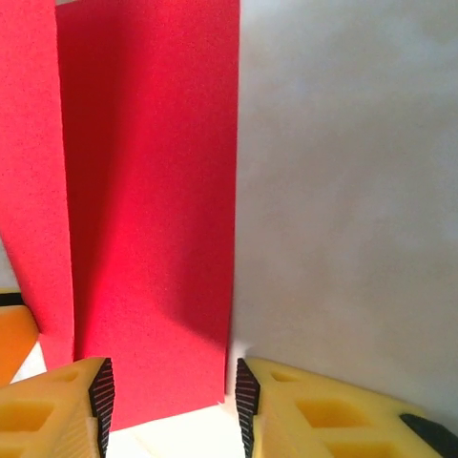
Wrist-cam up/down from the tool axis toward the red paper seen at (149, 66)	up
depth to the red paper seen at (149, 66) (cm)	8.1
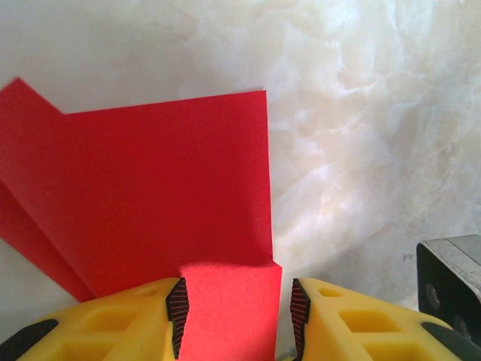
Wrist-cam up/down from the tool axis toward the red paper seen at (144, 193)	up
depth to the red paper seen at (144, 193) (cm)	7.7
